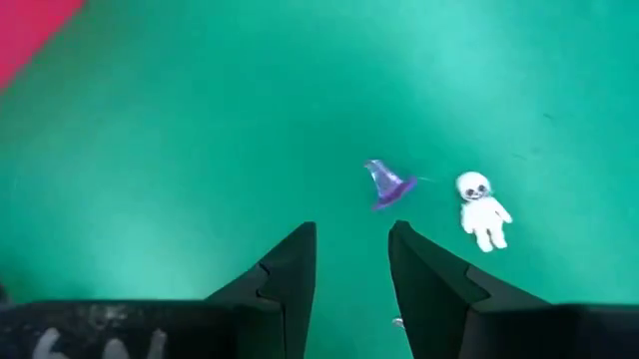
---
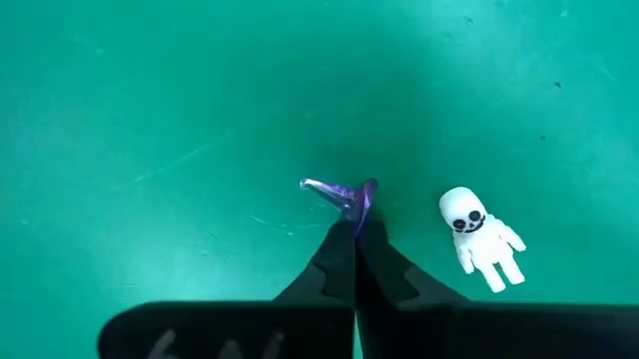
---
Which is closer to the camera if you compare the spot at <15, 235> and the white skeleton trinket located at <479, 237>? the white skeleton trinket located at <479, 237>
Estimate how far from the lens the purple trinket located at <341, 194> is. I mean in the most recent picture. 106 mm
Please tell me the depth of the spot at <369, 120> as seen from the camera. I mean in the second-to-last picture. 153 mm
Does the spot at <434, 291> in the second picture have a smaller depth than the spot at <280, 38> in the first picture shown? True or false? true
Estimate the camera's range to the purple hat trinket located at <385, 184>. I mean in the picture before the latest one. 157 mm
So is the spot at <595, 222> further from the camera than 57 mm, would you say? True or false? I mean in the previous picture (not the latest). true
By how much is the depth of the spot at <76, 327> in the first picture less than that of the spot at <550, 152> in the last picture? 60 mm
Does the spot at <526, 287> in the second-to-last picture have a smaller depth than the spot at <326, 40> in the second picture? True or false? false
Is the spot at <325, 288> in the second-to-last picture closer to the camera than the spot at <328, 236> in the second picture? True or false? false
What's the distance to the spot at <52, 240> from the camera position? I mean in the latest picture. 129 mm
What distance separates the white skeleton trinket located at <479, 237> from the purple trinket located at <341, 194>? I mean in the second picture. 46 mm
